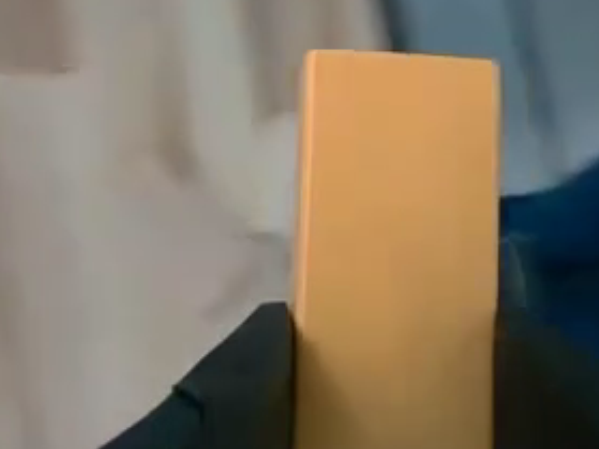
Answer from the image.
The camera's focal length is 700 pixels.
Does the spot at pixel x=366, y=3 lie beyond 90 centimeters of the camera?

Nope

